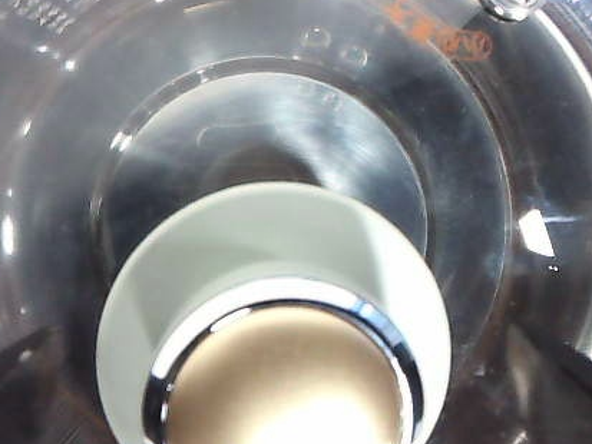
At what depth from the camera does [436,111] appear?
24.2 centimetres

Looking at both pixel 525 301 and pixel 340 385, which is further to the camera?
pixel 525 301

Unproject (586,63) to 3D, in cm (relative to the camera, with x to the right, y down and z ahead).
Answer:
(7.7, -4.2, 17.2)

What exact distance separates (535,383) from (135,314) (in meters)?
0.072

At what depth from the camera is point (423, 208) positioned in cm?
26.3

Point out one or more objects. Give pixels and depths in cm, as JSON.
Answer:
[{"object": "knob", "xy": [284, 393], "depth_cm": 10.5}]

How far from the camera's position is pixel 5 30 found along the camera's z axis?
0.173 metres

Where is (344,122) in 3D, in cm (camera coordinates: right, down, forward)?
(1.9, -4.0, 25.7)

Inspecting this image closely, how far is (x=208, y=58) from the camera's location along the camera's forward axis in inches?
9.25

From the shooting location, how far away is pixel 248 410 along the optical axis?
0.106m

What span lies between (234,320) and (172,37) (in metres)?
0.145

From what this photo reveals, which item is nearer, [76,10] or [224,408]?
[224,408]

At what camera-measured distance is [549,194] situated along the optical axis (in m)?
0.220

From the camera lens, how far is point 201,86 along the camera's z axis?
0.249 meters

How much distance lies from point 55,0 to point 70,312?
0.402ft

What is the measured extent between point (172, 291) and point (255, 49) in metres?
0.140

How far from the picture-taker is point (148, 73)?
23.2cm

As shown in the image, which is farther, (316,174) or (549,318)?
(316,174)
